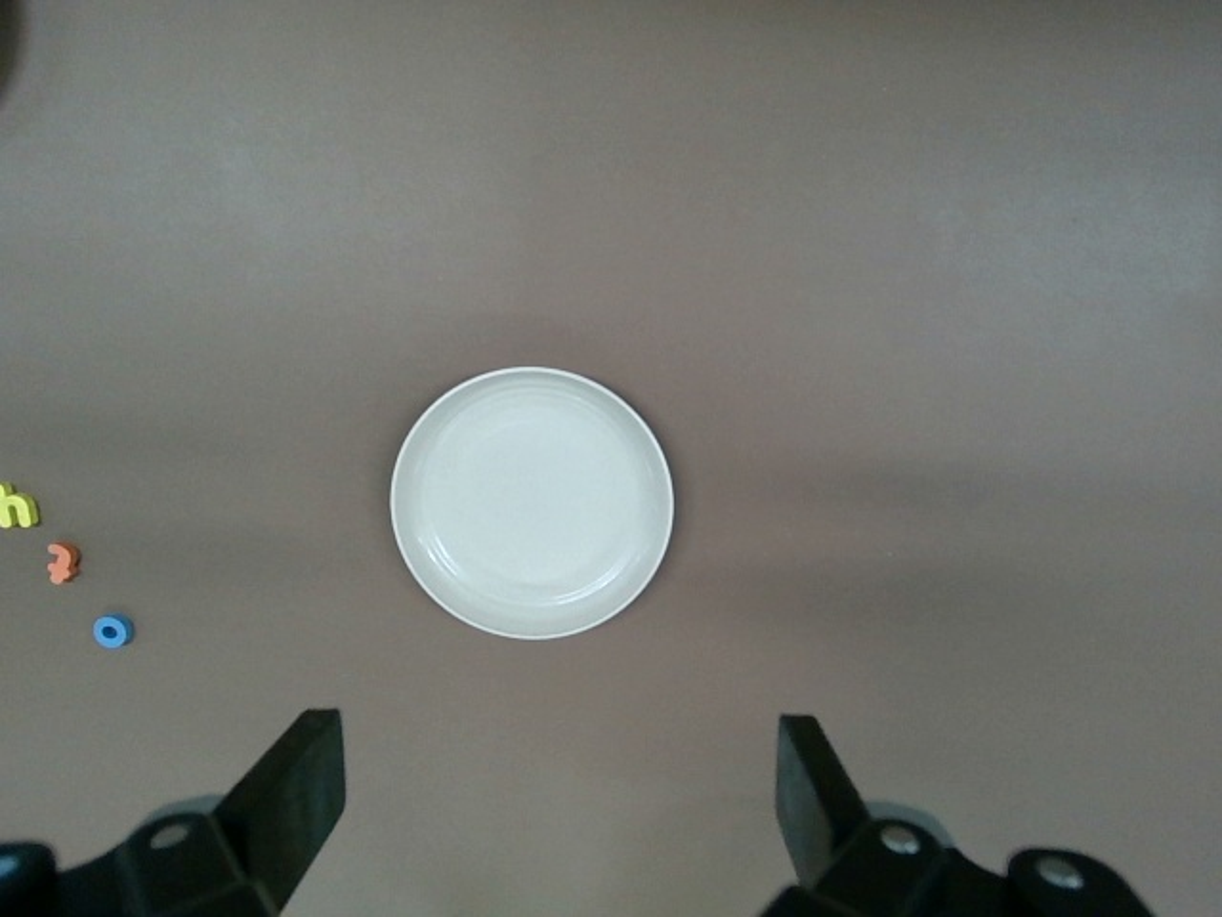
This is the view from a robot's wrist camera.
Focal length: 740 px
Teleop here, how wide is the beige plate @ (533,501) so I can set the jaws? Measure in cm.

I'd say 20.1 cm.

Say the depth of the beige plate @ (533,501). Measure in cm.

Somewhere near 54.1 cm.

